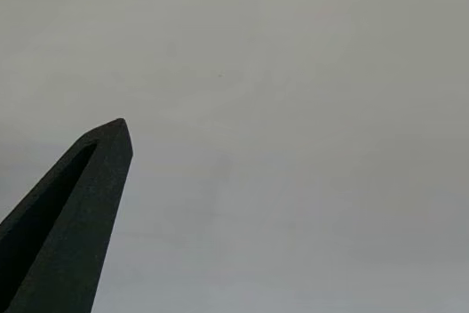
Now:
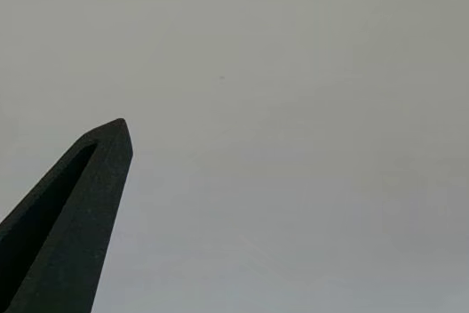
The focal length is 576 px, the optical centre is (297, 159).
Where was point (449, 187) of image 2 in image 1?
[449, 186]
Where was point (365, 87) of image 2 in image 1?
[363, 86]
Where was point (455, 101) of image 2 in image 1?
[454, 100]
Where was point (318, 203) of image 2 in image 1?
[316, 203]
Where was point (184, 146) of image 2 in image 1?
[181, 146]
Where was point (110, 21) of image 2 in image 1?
[106, 20]
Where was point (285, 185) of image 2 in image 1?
[283, 185]
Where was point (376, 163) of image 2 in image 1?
[374, 162]
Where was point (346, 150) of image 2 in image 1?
[345, 150]
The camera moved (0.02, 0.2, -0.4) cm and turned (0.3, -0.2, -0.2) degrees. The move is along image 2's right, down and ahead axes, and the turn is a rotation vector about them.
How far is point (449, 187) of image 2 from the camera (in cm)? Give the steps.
Same point in image 1: (449, 186)
Lens distortion: small
With the camera's turn undone = (449, 186) rotated by (-0.3, 0.2, 0.2) degrees = (451, 190)
Shift in y = 190 - 187 = 3 px, too small to triangulate
Estimated depth ~ 42.6 cm
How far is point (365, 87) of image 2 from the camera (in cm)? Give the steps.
Same point in image 1: (363, 86)
Lens distortion: small
With the camera's turn undone = (363, 86) rotated by (-0.3, 0.2, 0.2) degrees = (365, 89)
Shift in y = 89 - 87 = 2 px, too small to triangulate
Estimated depth ~ 52.2 cm
